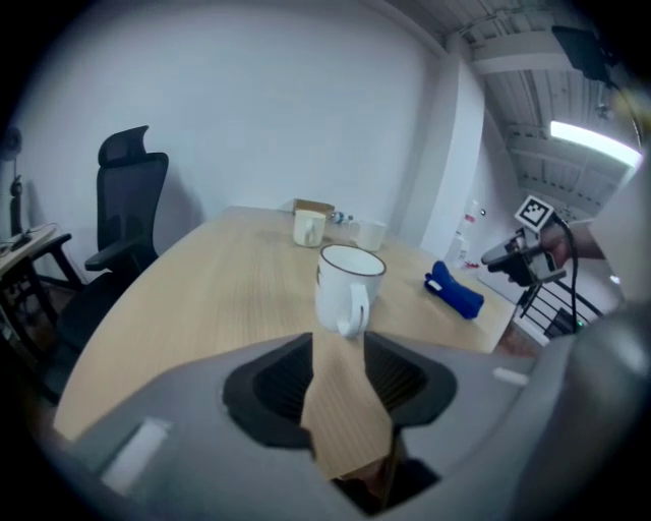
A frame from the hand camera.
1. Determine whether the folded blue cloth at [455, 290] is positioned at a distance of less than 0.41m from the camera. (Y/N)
Y.
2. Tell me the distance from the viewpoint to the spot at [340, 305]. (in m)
It's 0.167m away.
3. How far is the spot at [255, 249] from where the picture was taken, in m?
I'd say 0.343m.
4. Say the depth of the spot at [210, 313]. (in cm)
Estimated at 15.9cm.
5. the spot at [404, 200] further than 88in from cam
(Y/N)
N.
